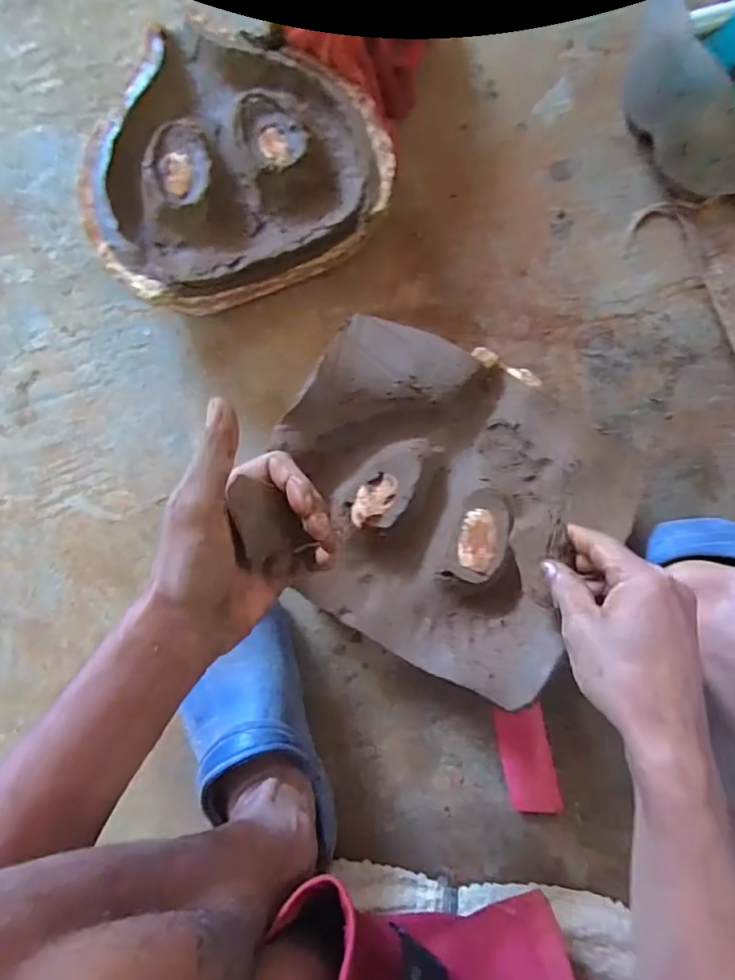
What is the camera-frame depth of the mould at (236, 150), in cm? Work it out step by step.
Edges: (82, 168), (395, 168)
Physical size parallel to the image plane ≈ 30.1 cm
Size in pixels = 395 - 82 = 313 px
Focal length ≈ 540 px
Depth = focal length * physical size / size in pixels = 540 * 30.1 / 313 = 51.9 cm
